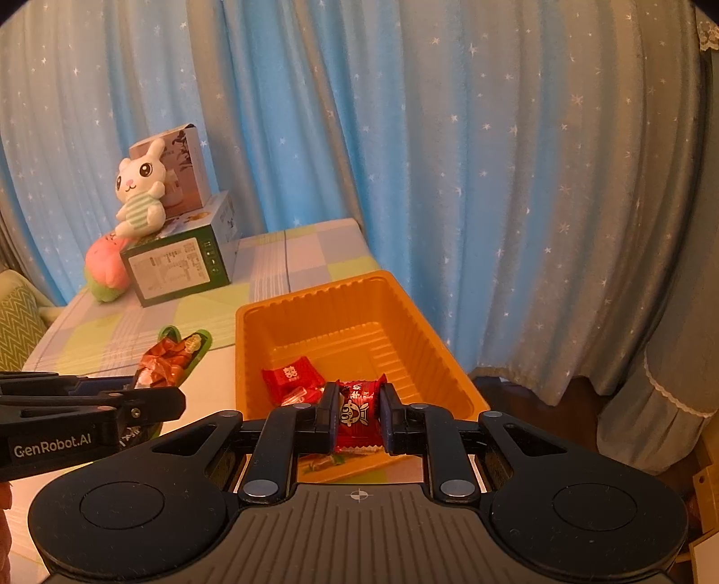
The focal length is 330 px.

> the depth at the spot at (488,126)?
Approximately 0.693 meters.
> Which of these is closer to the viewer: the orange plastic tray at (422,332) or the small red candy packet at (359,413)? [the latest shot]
The small red candy packet sits closer.
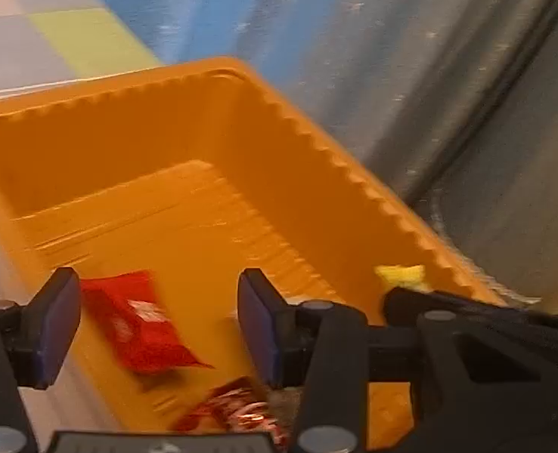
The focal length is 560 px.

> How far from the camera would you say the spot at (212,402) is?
Around 0.263 meters.
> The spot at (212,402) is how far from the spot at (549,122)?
About 0.970 meters, straight-line.
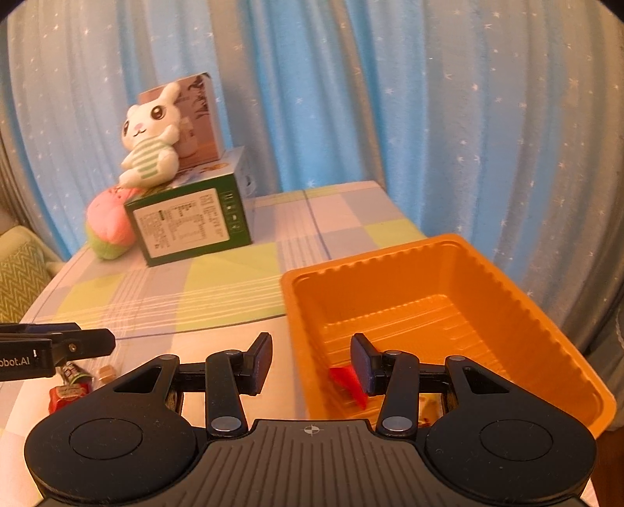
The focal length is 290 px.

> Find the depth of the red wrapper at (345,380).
Roughly 0.235 meters.
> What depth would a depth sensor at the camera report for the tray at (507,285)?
Its depth is about 0.238 meters.
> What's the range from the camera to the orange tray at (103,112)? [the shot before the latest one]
The depth is 0.297 meters.
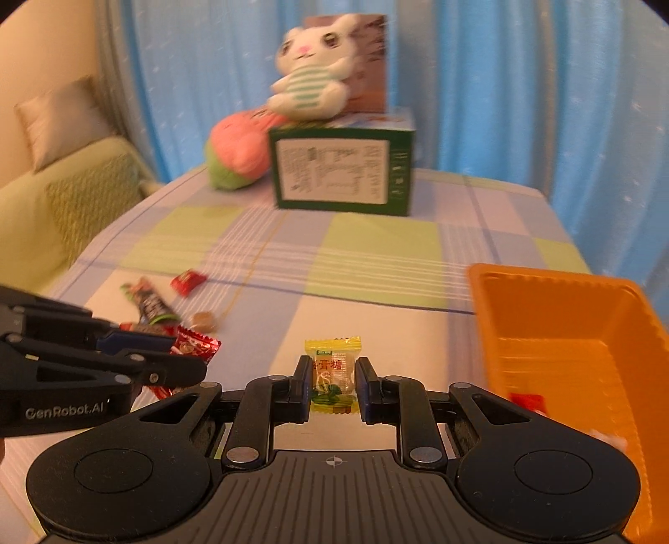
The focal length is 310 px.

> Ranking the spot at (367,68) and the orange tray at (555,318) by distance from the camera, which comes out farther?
It's the spot at (367,68).
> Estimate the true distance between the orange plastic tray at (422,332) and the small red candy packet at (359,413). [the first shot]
0.248 meters
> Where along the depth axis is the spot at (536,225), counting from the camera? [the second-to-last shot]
0.707 meters.
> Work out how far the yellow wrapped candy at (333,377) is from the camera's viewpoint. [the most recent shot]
Roughly 0.140 meters from the viewpoint.
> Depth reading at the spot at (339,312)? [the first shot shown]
About 0.471 meters from the camera.
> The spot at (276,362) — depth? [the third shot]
Roughly 0.293 meters.
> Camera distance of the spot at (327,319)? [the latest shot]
Depth: 0.299 meters.
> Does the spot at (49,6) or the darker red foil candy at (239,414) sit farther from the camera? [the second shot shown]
Probably the spot at (49,6).
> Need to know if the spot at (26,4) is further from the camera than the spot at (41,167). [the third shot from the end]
yes
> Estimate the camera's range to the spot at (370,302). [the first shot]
Looks like 0.476 meters.
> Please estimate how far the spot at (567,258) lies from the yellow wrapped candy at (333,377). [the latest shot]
About 0.407 meters apart.
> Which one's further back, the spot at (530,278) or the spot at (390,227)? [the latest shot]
The spot at (390,227) is farther.
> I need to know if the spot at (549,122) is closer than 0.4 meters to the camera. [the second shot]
no
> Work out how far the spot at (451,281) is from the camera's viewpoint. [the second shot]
Its depth is about 0.320 meters.
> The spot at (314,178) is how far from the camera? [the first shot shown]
Depth: 0.845 meters.
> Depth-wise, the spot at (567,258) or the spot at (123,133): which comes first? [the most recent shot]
Going with the spot at (567,258).
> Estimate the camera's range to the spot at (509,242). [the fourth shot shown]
Around 0.384 meters.
